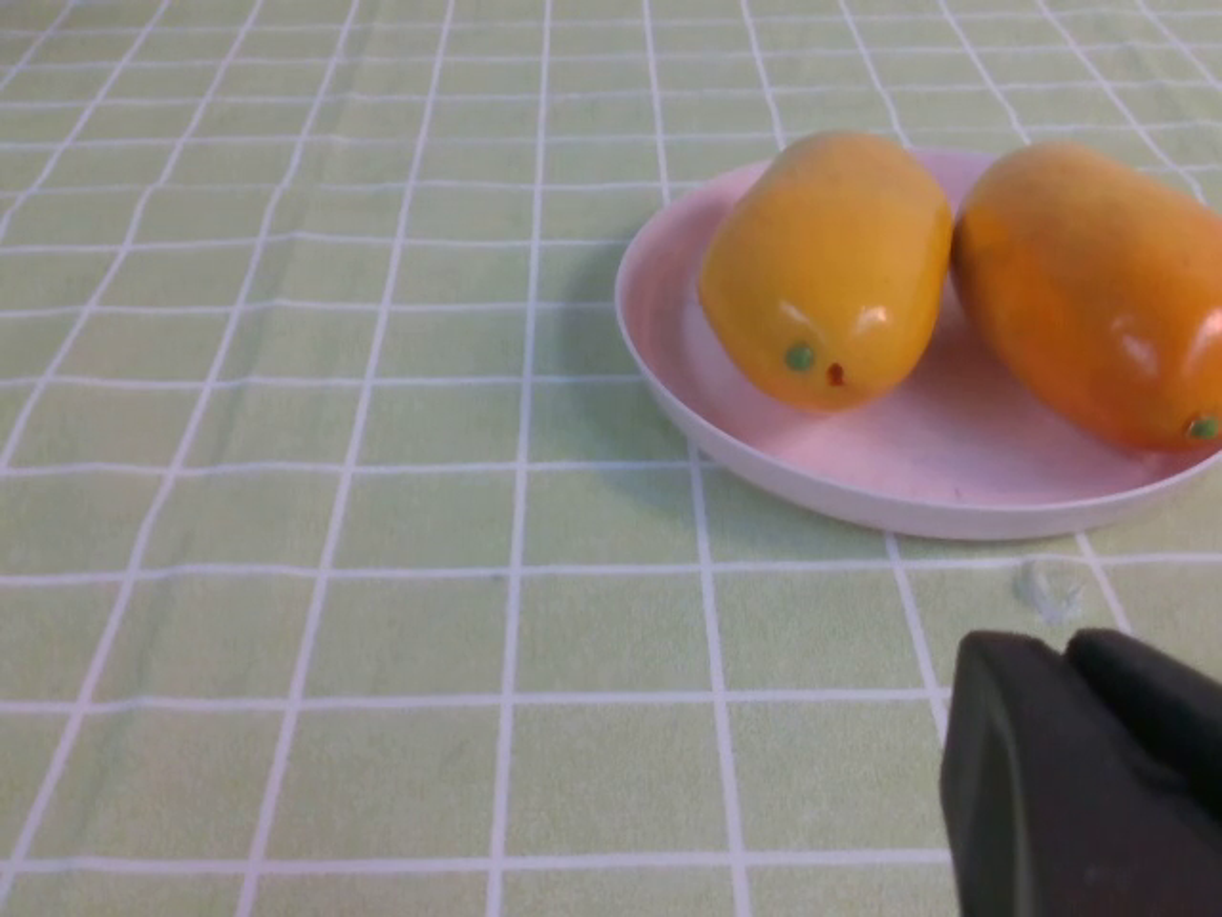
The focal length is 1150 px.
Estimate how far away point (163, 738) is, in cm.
25.9
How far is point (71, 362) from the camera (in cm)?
36.5
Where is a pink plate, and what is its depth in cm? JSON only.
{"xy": [957, 457], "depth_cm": 32.0}
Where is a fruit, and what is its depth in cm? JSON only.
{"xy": [825, 266], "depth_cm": 29.3}
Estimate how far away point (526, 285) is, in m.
0.392
